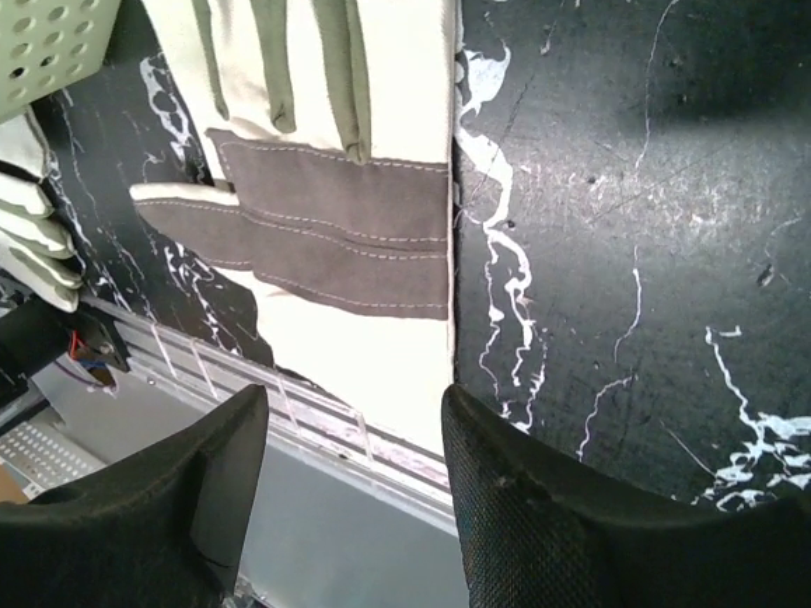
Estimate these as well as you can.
Query: In the camera image, which side of the glove at (0, 210), left or right, is the one farther from the gripper?
(A) left (B) right
Result: A
Query: To approach the glove at (0, 210) from its side facing toward the gripper, should you come in from the left or right, in the camera's view?
(A) right (B) left
Result: A
